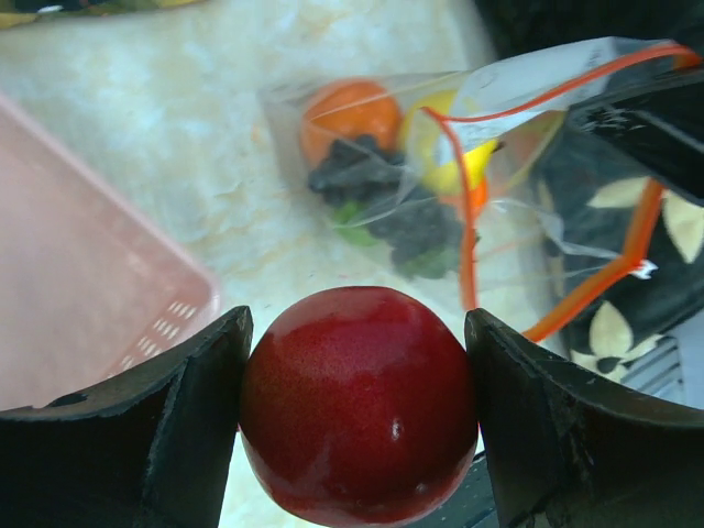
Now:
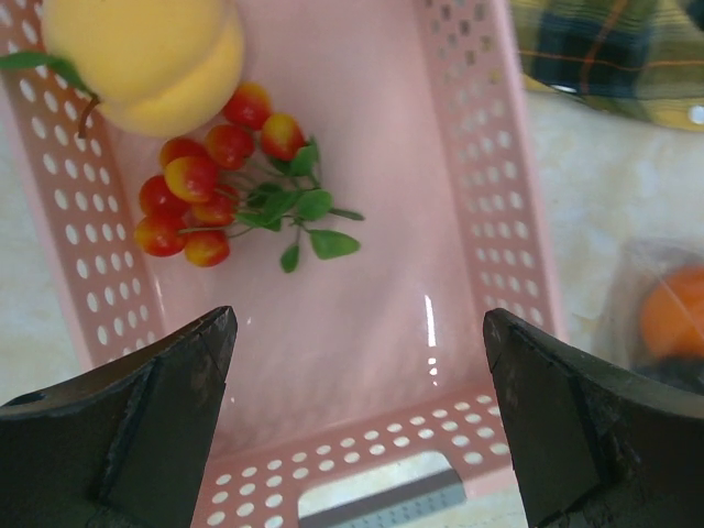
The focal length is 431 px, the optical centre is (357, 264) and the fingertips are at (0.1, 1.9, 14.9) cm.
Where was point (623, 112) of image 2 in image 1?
[130, 9]
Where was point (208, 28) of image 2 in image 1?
out of view
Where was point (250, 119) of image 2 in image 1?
out of view
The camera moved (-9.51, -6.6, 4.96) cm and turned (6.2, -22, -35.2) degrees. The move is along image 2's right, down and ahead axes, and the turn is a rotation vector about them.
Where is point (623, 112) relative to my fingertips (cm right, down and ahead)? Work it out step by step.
In image 1: (130, 9)
Lens distortion: small
With the camera's turn undone = (130, 9) rotated by (-6.2, 22, 35.2) degrees = (460, 50)
Parallax in x = 460 − 623 = -163 px
Pixels from centre = 460 − 357 = 103 px
Depth = (focal length × move right − pixels from centre × move ahead) ÷ parallax = (431 × (-9.51) − 103 × 4.96) ÷ (-163) = (-4098.81 − 510.88) ÷ (-163) = -4609.69 ÷ (-163) = 28.3 cm
Right of the camera ≈ 17.7 cm
Down from the camera ≈ -10.1 cm
From the fingertips = (right, down, depth) − fingertips = (17.7, -10.1, 28.3) − (0.1, 1.9, 14.9) = (17.6, -12.0, 13.4) cm
Is that point where the fingertips would close? no
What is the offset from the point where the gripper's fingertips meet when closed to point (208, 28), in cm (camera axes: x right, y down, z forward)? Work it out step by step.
In image 1: out of view, so can't triangulate
Depth by eye ≈ 17.8 cm
Right of the camera ≈ -6.2 cm
Down from the camera ≈ -9.9 cm
From the fingertips = (right, down, depth) − fingertips = (-6.2, -9.9, 17.8) − (0.1, 1.9, 14.9) = (-6.3, -11.8, 2.9) cm
Is that point where the fingertips would close? no
